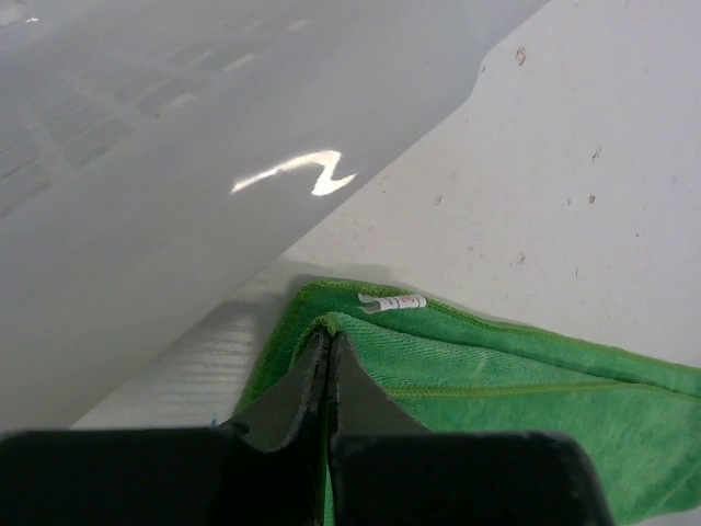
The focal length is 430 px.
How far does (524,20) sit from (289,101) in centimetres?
12.9

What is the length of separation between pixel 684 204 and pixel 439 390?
0.269 metres

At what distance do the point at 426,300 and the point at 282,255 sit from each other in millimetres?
77

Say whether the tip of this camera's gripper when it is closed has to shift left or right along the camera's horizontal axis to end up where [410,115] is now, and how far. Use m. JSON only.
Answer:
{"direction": "right", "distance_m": 0.030}

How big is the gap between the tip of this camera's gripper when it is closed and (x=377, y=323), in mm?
42

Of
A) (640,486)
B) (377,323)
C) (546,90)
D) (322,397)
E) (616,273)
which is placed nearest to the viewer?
(322,397)

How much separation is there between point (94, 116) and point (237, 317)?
79 millimetres

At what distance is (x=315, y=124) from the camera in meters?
0.157

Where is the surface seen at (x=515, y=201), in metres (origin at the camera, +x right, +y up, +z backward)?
(0.084, 0.035, -0.226)

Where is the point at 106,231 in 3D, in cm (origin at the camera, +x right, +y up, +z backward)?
(-7.7, 1.1, -12.9)

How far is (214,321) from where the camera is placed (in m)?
0.155

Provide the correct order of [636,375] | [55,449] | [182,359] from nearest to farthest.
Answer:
1. [55,449]
2. [182,359]
3. [636,375]

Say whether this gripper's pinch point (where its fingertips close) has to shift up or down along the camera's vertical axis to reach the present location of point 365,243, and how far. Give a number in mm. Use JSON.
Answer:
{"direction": "up", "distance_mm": 34}

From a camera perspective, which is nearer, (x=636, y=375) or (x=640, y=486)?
(x=636, y=375)

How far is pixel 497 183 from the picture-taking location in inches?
8.49

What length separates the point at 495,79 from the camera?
0.199m

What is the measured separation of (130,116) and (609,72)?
252mm

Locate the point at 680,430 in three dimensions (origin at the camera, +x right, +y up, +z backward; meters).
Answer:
(0.316, -0.160, -0.413)

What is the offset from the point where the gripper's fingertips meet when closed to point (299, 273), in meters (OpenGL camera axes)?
(-0.015, 0.022, -0.020)

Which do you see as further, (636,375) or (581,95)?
(636,375)

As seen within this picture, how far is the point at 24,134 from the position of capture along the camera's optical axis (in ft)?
0.375

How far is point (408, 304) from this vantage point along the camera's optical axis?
19.2 cm

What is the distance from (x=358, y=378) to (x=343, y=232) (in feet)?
0.279

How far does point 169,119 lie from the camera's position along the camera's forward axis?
0.432ft

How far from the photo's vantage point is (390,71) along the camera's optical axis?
0.552ft

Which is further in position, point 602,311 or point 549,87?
point 602,311

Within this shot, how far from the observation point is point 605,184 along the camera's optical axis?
0.267 meters
